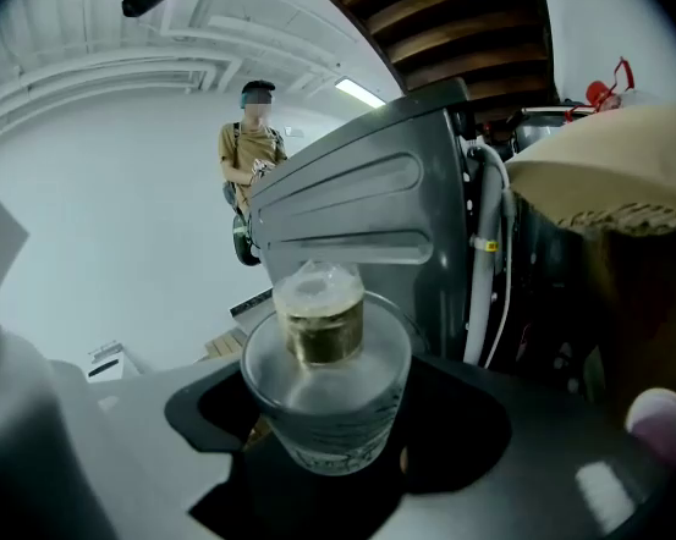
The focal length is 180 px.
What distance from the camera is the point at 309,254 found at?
1.247 ft

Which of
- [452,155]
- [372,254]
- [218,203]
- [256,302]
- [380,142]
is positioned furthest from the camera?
[256,302]

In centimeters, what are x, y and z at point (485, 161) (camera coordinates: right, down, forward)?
(18.9, -13.4, 17.8)

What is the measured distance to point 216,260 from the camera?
148.6 centimetres

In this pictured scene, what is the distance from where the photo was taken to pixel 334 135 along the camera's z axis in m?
0.232

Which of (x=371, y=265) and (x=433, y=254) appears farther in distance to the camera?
(x=371, y=265)

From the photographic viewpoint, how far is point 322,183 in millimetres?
287

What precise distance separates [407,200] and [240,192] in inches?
40.56

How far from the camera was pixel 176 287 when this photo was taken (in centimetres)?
123.7

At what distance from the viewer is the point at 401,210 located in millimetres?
222

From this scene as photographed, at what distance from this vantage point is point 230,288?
1593mm

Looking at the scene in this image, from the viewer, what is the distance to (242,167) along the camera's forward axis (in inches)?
34.78

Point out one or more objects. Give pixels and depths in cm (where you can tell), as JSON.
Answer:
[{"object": "grey metal machine", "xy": [355, 204], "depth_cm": 26.2}, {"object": "bottle", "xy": [326, 398]}, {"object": "person", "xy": [253, 150], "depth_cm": 87.7}]

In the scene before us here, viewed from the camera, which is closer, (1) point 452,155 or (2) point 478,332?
(1) point 452,155

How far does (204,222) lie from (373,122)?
1710 millimetres

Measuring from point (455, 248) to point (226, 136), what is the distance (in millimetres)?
1206

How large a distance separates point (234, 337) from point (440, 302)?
5.541 feet

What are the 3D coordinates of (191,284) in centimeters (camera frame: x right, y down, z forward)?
(-125.4, 13.4, 132.9)
